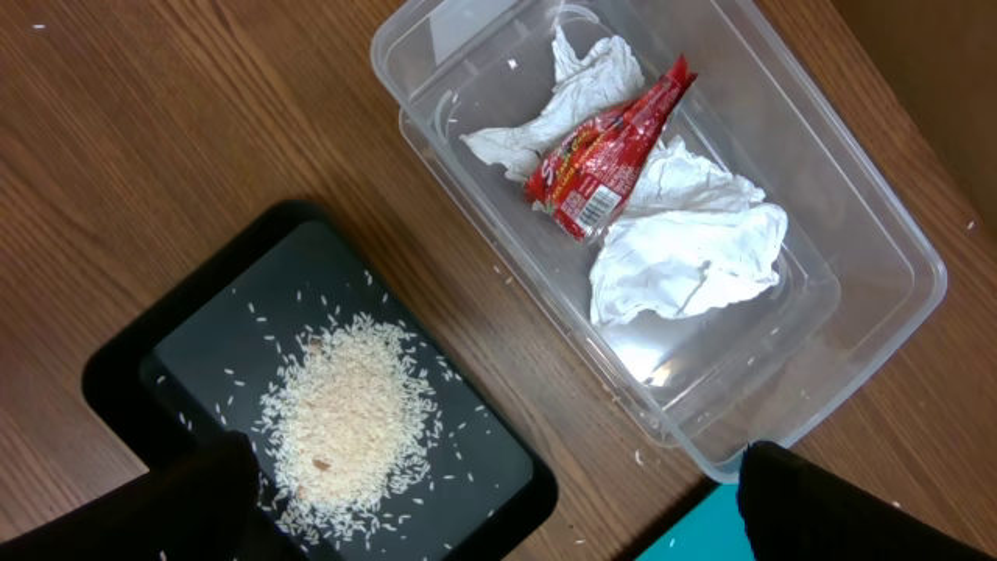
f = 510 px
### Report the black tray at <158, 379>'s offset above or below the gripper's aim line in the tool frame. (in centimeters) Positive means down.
14

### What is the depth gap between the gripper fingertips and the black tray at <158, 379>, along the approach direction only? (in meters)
0.21

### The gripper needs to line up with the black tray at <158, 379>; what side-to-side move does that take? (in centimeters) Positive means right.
-23

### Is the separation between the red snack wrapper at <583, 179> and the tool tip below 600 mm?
Yep.

